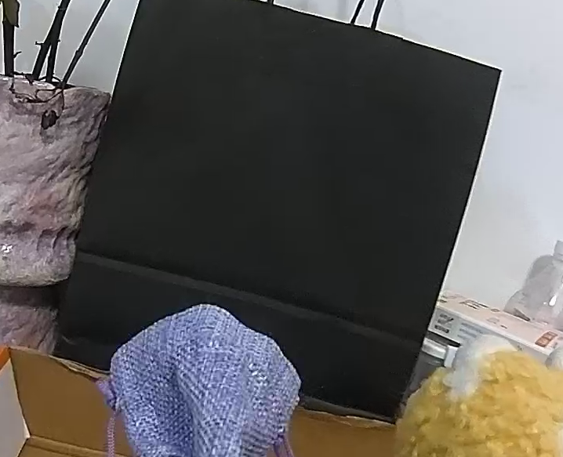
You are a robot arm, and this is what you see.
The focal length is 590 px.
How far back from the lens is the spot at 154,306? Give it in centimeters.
40.5 cm or so.
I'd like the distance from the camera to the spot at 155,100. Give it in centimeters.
That's 38.9 cm.
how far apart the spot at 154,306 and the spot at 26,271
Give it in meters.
approx 0.097 m
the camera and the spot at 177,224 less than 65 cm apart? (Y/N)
Y
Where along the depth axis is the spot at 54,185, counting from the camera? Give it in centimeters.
Somewhere near 39.3 cm.
